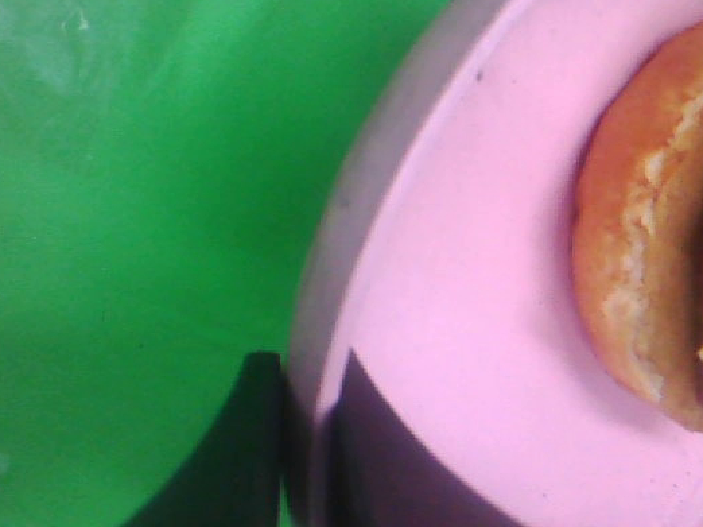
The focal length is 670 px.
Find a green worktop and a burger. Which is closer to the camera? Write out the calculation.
Green worktop: at (57, 262), depth ≈ 19.5 cm
Burger: at (641, 262), depth ≈ 13.9 cm
Compare the depths: 13.9 < 19.5
Closer to the camera: burger
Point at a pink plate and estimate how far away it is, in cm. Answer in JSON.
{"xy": [459, 262], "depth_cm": 13.4}
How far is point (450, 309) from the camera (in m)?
0.14
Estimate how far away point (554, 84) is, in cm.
13.1
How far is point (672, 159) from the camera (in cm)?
13.6
